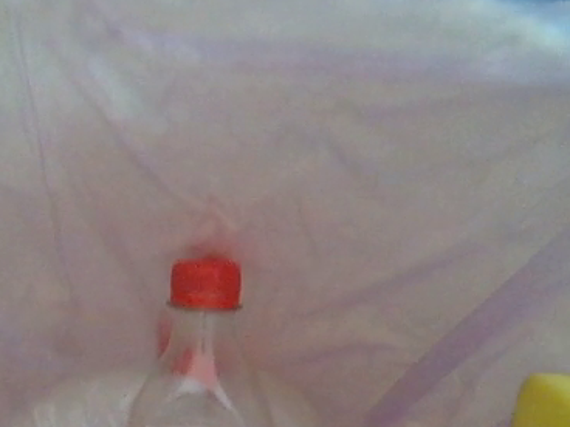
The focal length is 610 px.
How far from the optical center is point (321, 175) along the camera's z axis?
194mm

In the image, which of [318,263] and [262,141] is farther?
[318,263]

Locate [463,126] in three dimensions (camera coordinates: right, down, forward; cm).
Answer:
(4.4, -2.2, 15.6)

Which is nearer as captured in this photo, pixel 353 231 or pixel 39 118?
pixel 39 118

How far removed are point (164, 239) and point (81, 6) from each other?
111mm

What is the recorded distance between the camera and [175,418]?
9.67 inches

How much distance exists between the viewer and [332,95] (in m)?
0.165

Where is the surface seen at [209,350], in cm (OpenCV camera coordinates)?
(-3.2, 5.8, 25.7)

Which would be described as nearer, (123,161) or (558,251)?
(558,251)

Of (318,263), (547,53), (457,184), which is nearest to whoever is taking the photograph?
(547,53)

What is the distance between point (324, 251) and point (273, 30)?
10.0 centimetres

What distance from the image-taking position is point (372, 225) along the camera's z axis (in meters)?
0.204

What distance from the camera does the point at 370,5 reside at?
0.147 meters

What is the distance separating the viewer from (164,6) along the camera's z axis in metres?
0.153

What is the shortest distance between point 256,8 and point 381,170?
2.36 inches

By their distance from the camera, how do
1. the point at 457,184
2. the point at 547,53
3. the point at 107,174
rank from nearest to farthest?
the point at 547,53
the point at 457,184
the point at 107,174

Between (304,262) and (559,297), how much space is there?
9.9cm

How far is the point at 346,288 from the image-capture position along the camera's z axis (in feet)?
0.801

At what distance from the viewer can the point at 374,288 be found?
9.18 inches

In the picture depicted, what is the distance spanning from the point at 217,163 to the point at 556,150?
10.0cm

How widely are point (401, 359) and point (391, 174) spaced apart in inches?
3.94

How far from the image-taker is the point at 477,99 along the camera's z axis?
0.151m

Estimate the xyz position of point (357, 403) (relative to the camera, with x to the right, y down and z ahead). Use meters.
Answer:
(0.033, 0.088, 0.295)
